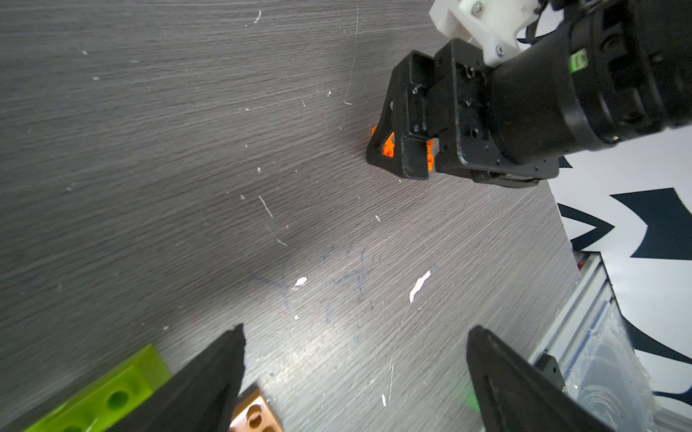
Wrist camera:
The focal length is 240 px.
Operator: Would the jaws have to travel up or down in the wrist-cam image to be aimed directly at the lime green lego brick at pixel 116,393?
Robot: down
Operator: Which side of the fingers is the lime green lego brick at pixel 116,393 on, and how far over?
Robot: 10.0 centimetres left
